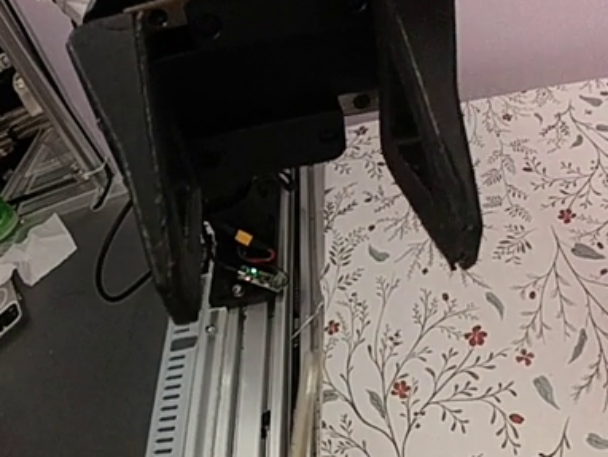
Q1. I'm checking: the spot at column 486, row 59 further than 0.4m from the camera?
[a] Yes
[b] No
A1. [a] Yes

Q2. At what distance from the camera does the spot at column 242, row 10 appear?
[a] 0.573m
[b] 0.136m
[c] 0.220m
[d] 0.355m
A2. [b] 0.136m

Q3. Compared to the spot at column 148, row 362, how much farther from the lens is the spot at column 75, row 172?
[a] 0.351m
[b] 0.118m
[c] 0.204m
A3. [a] 0.351m

Q4. Which of the spot at column 142, row 311 and the spot at column 62, row 153 is at the greater distance from the camera?
[a] the spot at column 142, row 311
[b] the spot at column 62, row 153
A4. [b] the spot at column 62, row 153

Q5. What's the z-distance of the spot at column 53, row 163 from the camera?
[a] 0.593m
[b] 0.948m
A5. [b] 0.948m

Q6. How far are the spot at column 242, row 10 and the spot at column 148, row 362 from each other?
[a] 0.448m
[b] 2.051m
[c] 0.958m
[d] 0.209m
A6. [a] 0.448m

